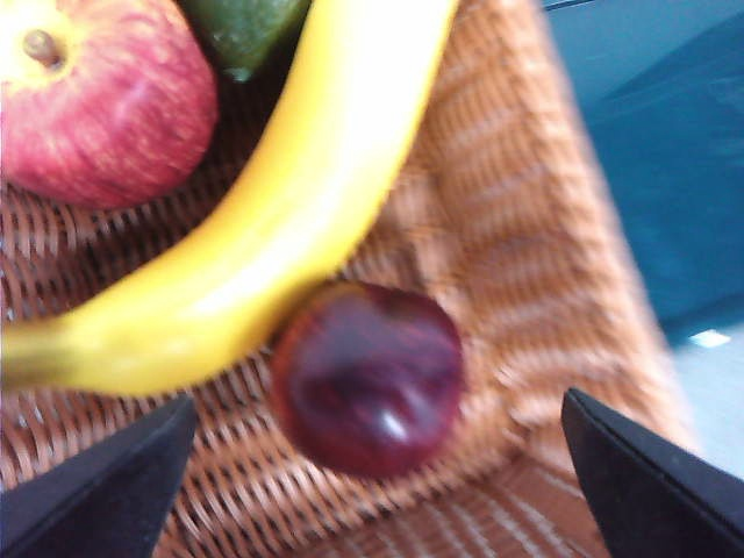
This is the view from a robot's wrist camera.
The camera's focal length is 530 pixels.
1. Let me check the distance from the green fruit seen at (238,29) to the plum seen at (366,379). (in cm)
~11.2 centimetres
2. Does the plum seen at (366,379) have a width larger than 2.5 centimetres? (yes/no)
yes
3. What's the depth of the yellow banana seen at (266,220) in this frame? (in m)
~0.155 metres
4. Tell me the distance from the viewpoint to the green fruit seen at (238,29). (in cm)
~16.1 centimetres
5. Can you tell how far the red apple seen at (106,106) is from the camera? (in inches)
~5.2 inches
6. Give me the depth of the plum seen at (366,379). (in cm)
~13.7 centimetres
